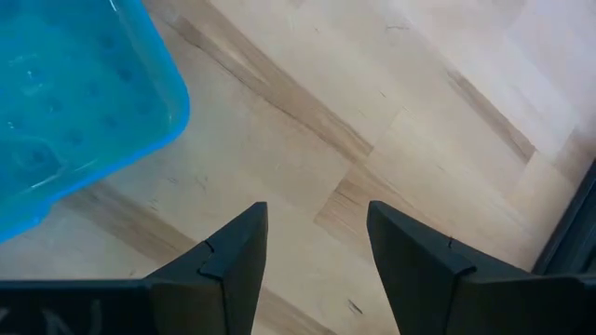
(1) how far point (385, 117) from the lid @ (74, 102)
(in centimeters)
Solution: 16.2 centimeters.
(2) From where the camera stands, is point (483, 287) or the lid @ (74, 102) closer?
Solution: Point (483, 287).
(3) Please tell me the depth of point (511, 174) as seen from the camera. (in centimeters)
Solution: 20.4 centimeters.
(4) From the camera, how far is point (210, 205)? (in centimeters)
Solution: 15.8 centimeters.
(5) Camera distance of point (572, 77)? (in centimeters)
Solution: 21.6 centimeters.
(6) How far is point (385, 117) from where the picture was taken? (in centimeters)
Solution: 18.1 centimeters.
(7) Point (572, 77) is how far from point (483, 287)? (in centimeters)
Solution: 24.6 centimeters.
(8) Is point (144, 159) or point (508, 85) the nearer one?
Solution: Point (144, 159).
